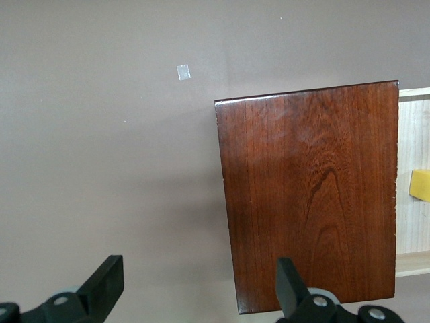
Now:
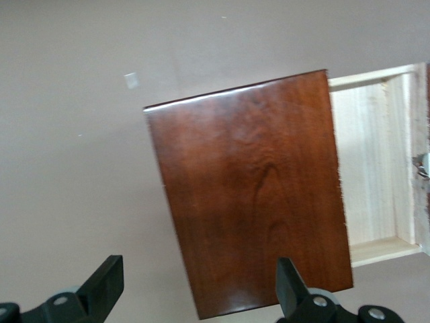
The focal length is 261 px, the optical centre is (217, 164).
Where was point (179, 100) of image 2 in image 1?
[251, 97]
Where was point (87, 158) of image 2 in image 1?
[129, 144]
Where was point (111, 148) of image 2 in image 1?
[154, 137]
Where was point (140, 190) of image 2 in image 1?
[178, 181]
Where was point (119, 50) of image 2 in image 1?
[174, 40]
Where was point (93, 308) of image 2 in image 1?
on the gripper
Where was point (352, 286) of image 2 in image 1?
[393, 296]
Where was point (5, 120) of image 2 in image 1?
[53, 99]
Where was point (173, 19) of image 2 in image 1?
[231, 15]
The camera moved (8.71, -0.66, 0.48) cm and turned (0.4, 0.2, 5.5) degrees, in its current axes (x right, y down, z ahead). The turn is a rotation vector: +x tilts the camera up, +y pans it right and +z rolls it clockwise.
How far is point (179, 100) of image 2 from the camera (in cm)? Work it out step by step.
Match in image 1: (251, 97)
Lens distortion: small
With the camera's turn undone = (251, 97) rotated by (-0.4, -0.2, -5.5) degrees = (244, 96)
Parallax in x = 244 - 179 = 65 px
Pixels from centre = 244 - 217 = 27 px
Depth = (focal length * move right - pixels from centre * move ahead) / parallax = (261 * 8.71 - 27 * 0.48) / 65 = (2273.31 - 12.96) / 65 = 2260.35 / 65 = 34.8 cm
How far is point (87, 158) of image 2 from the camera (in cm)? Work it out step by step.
Match in image 1: (129, 144)
Lens distortion: small
With the camera's turn undone = (129, 144) rotated by (-0.4, -0.2, -5.5) degrees = (127, 154)
Parallax in x = 127 - 87 = 40 px
Pixels from centre = 127 - 217 = -90 px
Depth = (focal length * move right - pixels from centre * move ahead) / parallax = (261 * 8.71 - (-90) * 0.48) / 40 = (2273.31 - (-43.2)) / 40 = 2316.51 / 40 = 57.9 cm
